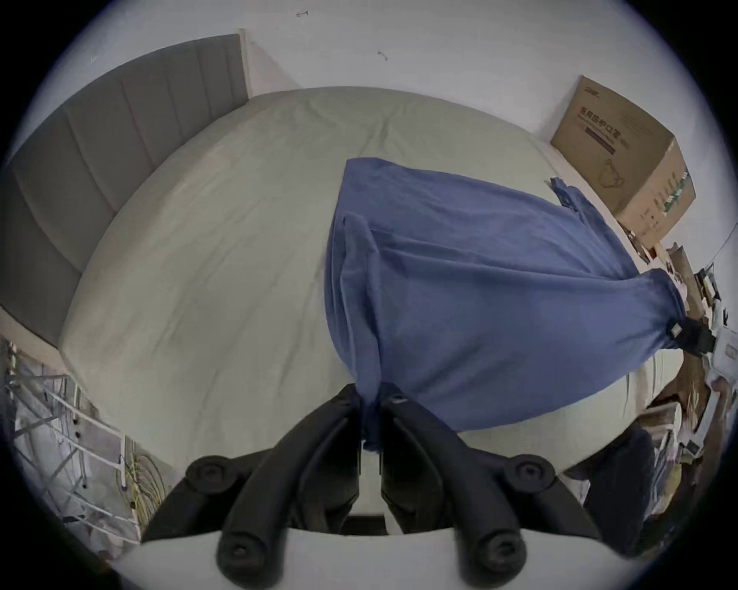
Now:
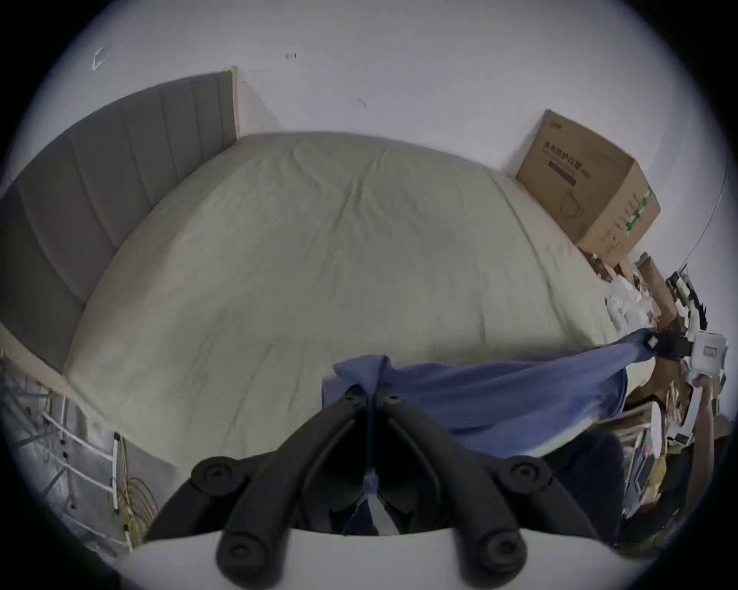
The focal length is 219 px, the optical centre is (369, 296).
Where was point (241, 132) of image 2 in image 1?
[254, 92]
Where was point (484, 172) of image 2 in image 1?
[518, 132]
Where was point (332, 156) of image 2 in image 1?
[352, 104]
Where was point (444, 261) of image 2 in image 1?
[487, 205]
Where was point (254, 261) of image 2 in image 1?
[254, 198]
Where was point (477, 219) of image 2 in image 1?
[518, 170]
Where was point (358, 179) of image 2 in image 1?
[382, 122]
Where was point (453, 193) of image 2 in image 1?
[489, 143]
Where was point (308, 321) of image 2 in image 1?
[315, 262]
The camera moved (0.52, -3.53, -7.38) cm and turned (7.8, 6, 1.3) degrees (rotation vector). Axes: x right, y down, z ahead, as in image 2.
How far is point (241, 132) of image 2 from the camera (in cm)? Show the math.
Same point in image 1: (254, 92)
Lens distortion: too large to triangulate
Estimated depth ≈ 76.6 cm
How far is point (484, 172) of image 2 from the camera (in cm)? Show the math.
Same point in image 1: (518, 132)
Lens distortion: too large to triangulate
Estimated depth ≈ 83.4 cm
